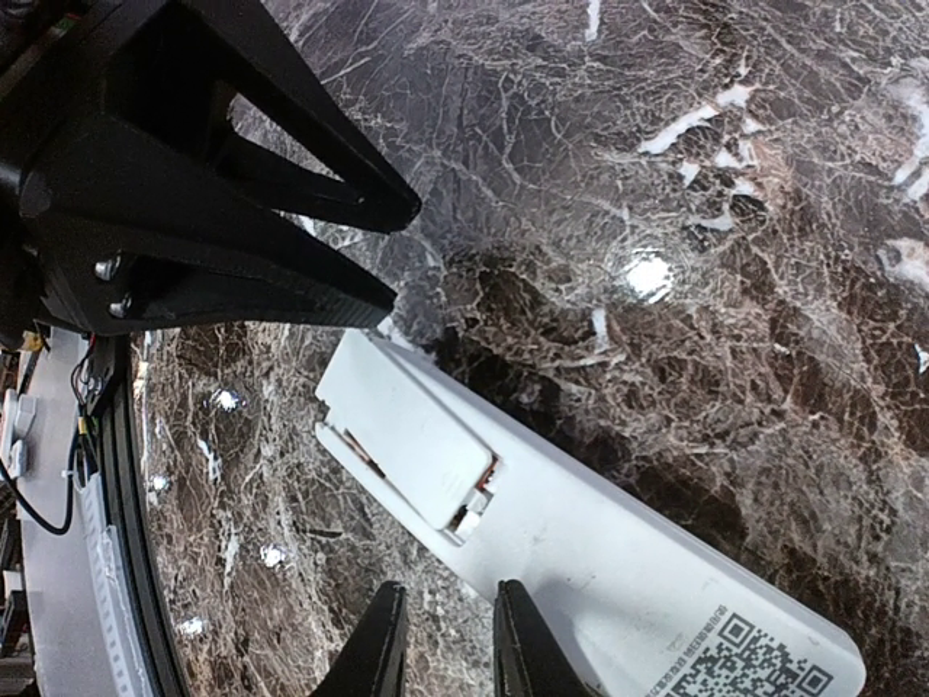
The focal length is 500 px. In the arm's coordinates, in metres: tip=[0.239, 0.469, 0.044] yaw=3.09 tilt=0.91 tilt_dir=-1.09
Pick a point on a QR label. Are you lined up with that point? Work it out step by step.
QR label: pixel (743, 661)
Where the gripper would land if lowered vertically: (477, 594)
Gap right in the image ≈ 0.058 m
Gap up in the image ≈ -0.012 m
Image right, in the arm's axes = (cos(yaw), sin(yaw)) = (cos(3.09), sin(3.09)) = (-0.999, 0.052)
Image up, in the arm's axes = (-sin(yaw), cos(yaw)) = (-0.052, -0.999)
Move = gap right * image right + gap up * image up = 0.058 * (-0.999, 0.052) + (-0.012) * (-0.052, -0.999) = (-0.057, 0.015) m
New position = tip + move = (0.239, 0.469) + (-0.057, 0.015) = (0.182, 0.484) m
Distance to move = sqrt((-0.057)^2 + 0.015^2) = 0.059 m
Lined up (within 0.02 m)? 0.059 >= 0.02, so no
